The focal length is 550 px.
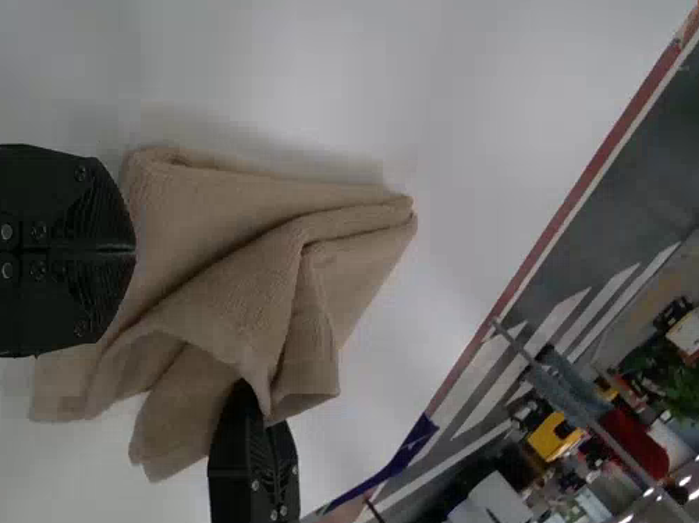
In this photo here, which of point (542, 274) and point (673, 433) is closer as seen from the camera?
point (542, 274)

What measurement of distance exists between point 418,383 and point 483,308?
0.14 metres

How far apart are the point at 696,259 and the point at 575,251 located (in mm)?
4146

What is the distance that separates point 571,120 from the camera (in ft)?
1.56

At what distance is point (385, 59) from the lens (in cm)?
29.5

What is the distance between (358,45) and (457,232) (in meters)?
0.25

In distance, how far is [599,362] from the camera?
327.71 inches

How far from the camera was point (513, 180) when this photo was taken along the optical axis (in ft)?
1.61

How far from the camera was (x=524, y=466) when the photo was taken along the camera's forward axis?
917.6 cm

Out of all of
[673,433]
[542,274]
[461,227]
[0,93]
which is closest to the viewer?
[0,93]

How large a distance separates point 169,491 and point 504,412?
6.98 meters

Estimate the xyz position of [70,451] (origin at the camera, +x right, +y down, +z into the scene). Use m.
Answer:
(-0.195, 0.133, 0.372)

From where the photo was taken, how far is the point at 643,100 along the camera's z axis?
8.985 feet

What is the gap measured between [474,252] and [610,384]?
29.788 ft

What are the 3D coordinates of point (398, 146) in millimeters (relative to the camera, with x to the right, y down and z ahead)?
(32, -75, 359)

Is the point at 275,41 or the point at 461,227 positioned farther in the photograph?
the point at 461,227

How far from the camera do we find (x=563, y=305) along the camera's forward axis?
15.744 feet

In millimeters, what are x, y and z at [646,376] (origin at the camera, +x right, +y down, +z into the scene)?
(5445, 2108, 10339)

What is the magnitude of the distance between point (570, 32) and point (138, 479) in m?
0.49

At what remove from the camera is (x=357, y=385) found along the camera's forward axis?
626 mm

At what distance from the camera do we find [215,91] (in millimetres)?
244

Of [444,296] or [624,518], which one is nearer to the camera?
[444,296]

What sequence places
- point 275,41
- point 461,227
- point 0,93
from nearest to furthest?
point 0,93 → point 275,41 → point 461,227
